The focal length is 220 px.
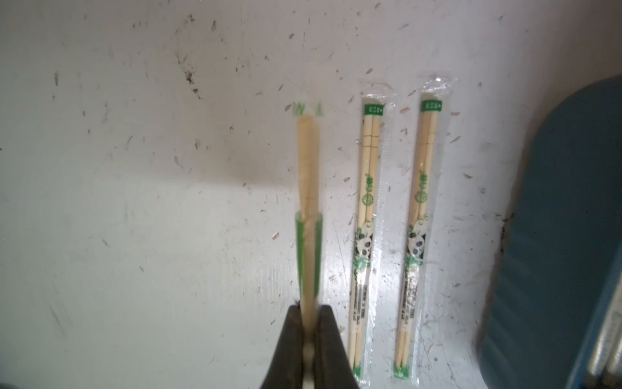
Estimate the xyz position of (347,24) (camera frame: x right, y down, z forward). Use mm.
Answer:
(22, -96, 132)

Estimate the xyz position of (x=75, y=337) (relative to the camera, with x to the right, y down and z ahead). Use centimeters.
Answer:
(-19.8, 11.4, 18.3)

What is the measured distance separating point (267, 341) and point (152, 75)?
0.202 meters

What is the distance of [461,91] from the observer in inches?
5.45

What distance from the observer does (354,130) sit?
5.69 inches

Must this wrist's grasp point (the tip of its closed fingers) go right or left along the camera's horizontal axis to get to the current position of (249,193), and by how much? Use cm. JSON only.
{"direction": "left", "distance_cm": 4.4}

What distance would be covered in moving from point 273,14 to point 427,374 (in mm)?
279

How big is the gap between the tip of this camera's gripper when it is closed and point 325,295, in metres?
0.080

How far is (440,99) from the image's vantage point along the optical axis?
0.453ft

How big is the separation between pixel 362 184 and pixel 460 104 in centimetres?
7.9

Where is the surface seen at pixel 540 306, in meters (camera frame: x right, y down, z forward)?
(0.128, 0.059, 0.121)

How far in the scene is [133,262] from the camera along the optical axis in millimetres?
167

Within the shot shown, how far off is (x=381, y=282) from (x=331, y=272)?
0.039 metres

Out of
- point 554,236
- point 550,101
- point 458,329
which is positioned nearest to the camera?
point 554,236

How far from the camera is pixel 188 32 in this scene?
0.440 ft

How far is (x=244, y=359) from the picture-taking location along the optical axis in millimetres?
184

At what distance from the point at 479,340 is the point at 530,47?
20.0cm

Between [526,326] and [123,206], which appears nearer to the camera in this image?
[526,326]

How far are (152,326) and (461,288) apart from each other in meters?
0.249

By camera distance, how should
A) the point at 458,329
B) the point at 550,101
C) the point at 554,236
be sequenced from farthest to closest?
the point at 458,329 → the point at 550,101 → the point at 554,236

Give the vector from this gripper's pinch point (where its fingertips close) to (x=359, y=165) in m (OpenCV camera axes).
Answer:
(0.033, -0.068, 0.054)

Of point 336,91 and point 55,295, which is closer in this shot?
point 336,91

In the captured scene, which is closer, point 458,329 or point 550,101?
point 550,101

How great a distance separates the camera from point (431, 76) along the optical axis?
13.7 centimetres

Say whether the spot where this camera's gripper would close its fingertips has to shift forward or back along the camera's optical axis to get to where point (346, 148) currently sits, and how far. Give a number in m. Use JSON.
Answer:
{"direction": "forward", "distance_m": 0.052}

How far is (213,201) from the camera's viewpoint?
6.14 inches

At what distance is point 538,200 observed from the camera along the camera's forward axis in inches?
5.10
